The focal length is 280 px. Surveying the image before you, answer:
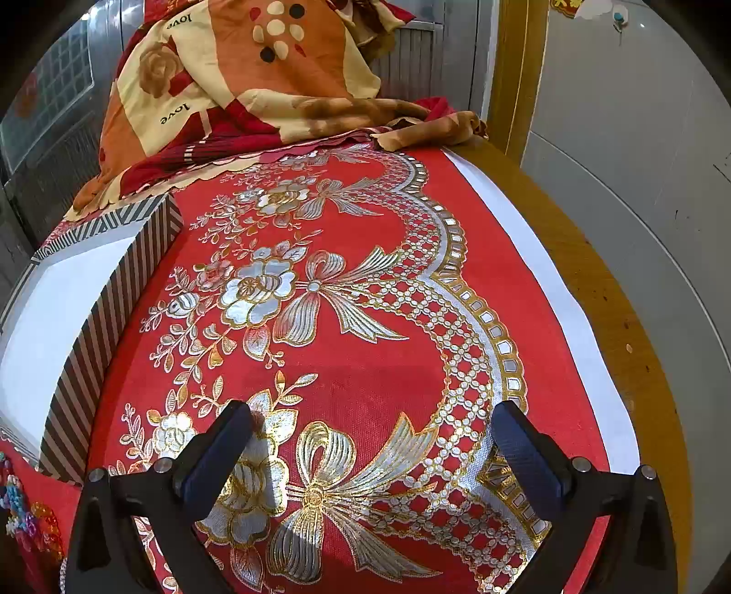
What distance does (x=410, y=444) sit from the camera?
0.350 ft

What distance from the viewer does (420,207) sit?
0.675 feet

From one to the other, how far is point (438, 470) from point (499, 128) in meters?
0.69

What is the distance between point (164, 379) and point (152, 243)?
0.11 meters

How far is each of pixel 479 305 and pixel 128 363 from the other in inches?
8.40

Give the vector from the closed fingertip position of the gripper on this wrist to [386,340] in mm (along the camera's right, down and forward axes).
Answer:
(8, -29, 7)

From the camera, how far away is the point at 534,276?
161 millimetres

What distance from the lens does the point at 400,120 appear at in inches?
12.03

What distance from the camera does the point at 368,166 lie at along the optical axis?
0.834 feet

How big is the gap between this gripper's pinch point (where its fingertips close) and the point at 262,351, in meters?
0.06

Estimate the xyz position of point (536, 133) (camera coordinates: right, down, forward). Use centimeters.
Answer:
(38.1, -43.5, 44.5)

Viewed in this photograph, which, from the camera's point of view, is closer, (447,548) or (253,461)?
(447,548)

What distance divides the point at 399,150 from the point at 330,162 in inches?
3.31

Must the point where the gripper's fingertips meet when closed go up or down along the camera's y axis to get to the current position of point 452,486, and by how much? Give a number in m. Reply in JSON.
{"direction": "down", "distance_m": 0.028}

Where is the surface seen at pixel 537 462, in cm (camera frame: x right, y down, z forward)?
(5.2, 4.2, 6.7)

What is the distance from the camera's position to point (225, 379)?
12.3cm

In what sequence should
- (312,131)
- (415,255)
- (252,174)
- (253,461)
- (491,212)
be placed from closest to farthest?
(253,461), (415,255), (491,212), (252,174), (312,131)

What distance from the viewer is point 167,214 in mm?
174

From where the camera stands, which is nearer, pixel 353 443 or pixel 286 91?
pixel 353 443

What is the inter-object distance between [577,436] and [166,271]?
0.922 feet

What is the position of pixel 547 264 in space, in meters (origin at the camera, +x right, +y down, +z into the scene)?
(0.126, -0.042, 0.166)

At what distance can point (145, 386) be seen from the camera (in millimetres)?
118

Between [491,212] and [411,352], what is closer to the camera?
[411,352]

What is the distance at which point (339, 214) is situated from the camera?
0.656 feet

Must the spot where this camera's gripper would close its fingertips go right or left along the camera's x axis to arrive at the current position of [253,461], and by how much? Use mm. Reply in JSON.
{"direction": "left", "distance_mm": 49}

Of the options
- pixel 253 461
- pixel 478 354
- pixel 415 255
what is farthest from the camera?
pixel 415 255

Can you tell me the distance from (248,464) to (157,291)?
143 millimetres
